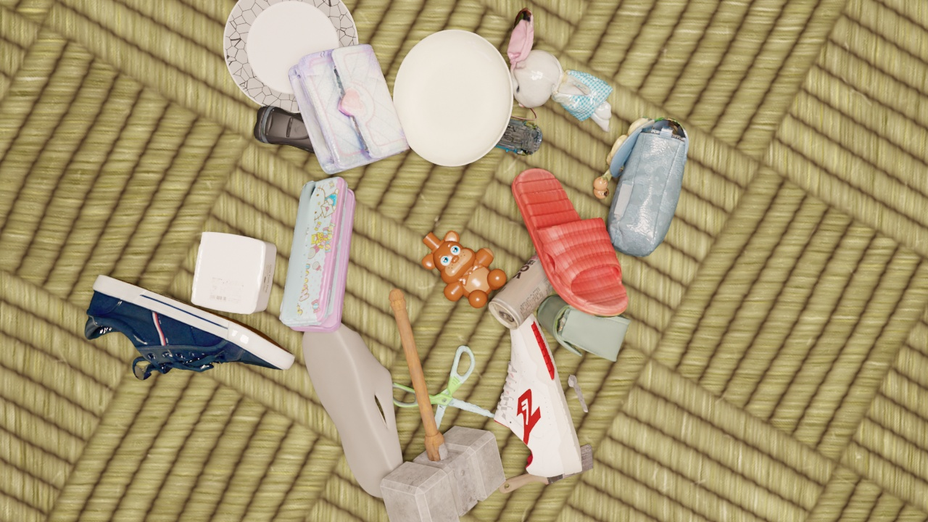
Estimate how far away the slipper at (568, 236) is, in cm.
89.5
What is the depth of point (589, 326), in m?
0.894
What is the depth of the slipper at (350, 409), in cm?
94.8
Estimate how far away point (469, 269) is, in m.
0.915
